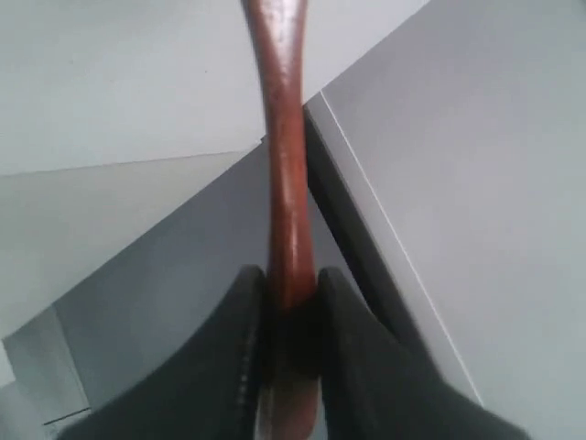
The point at <173, 233> is farther from the camera than the point at <419, 334> by 7.9 inches.
In this image, the depth of the point at <77, 63> is roughly 13.7 inches.
Measured from the camera, the point at <518, 44> is 35.3 inches away.
The estimated depth of the point at <578, 324> from the camera is 34.5 inches.
Measured in 3D, the distance from the point at <578, 324> to the point at <419, 334> is 12.2 inches.
In camera coordinates, the point at <472, 367> has a depth of 38.3 inches.
Along the camera's viewing axis, the point at <506, 172> is 36.2 inches out.
